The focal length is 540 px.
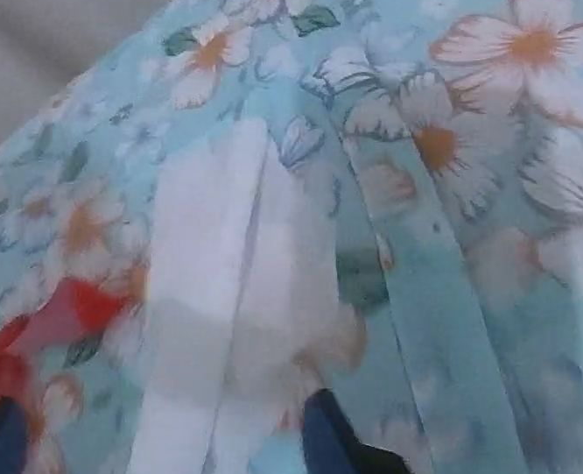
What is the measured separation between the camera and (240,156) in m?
0.229

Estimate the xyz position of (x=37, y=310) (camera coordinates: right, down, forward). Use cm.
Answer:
(-12.8, 3.7, 25.1)

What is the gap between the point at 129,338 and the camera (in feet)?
0.727

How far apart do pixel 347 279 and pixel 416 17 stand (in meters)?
0.123

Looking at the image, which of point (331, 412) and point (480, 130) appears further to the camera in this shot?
point (480, 130)

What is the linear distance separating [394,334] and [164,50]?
223mm

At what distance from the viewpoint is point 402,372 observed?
15.8 cm

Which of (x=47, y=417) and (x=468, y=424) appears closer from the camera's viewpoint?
(x=468, y=424)

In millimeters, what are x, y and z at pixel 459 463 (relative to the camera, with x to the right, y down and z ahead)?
(50, 61, 138)

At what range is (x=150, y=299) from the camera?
0.225m

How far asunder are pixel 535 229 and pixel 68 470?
0.211 metres

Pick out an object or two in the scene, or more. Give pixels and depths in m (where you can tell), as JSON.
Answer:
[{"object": "clear bag", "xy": [235, 297]}, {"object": "red bag", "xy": [24, 358], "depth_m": 0.248}]

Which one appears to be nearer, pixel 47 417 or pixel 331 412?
pixel 331 412

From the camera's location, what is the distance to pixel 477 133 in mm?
185

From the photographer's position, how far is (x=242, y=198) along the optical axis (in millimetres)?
219

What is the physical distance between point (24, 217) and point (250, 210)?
0.180 meters

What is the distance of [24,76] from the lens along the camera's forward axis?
96.6 cm

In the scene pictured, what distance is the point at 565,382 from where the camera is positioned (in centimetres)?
13.8
